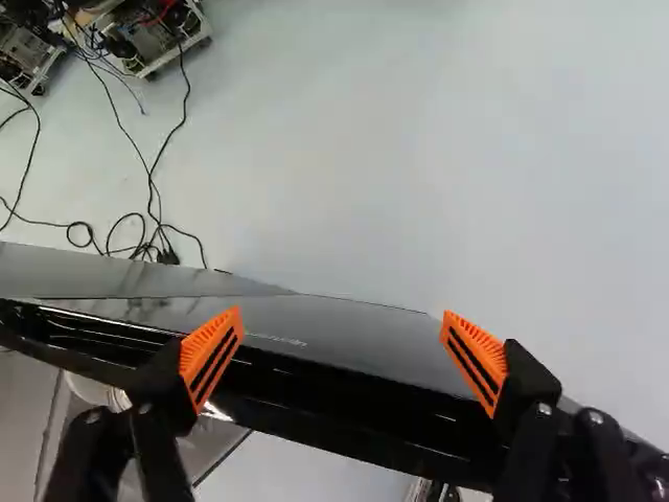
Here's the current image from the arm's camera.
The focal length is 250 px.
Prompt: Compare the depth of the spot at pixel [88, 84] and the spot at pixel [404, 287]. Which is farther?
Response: The spot at pixel [88, 84].

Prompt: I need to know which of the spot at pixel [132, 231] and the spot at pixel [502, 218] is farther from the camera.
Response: The spot at pixel [132, 231].

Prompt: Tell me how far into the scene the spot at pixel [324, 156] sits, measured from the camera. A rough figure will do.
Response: 41 inches.

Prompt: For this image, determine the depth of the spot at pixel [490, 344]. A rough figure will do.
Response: 6 inches.

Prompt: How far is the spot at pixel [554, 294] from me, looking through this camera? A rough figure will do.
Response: 33 inches.

